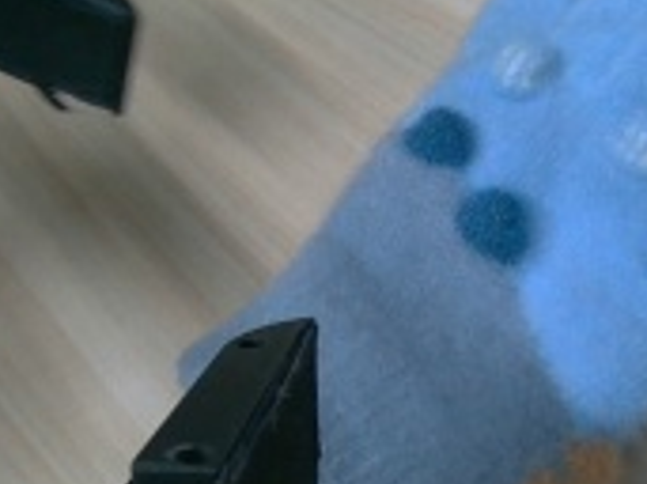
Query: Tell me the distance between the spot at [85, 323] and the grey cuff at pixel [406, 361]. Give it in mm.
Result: roughly 91mm
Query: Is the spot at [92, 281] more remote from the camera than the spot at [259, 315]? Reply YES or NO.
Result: YES
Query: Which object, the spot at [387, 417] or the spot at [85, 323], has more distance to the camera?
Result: the spot at [85, 323]
